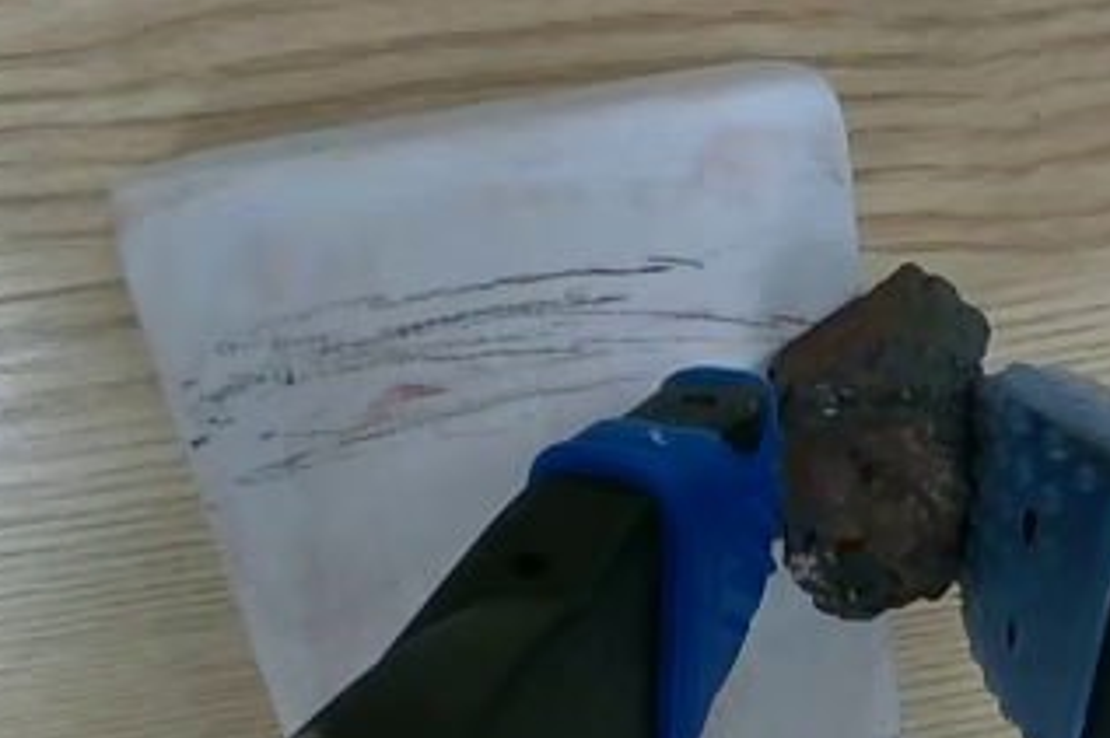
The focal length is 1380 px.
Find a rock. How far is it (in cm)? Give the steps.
Location: (880, 382)
Endpoints: (785, 431), (966, 452)
Span in the image = √((966 - 785)² + (452 - 431)²) = 182 px
True span ≈ 1.9 cm
Depth = focal length · true span / span in the image = 1380 · 1.9 / 182 = 14.4 cm
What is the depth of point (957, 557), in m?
0.147
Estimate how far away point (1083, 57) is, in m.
0.127
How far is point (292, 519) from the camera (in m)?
0.127
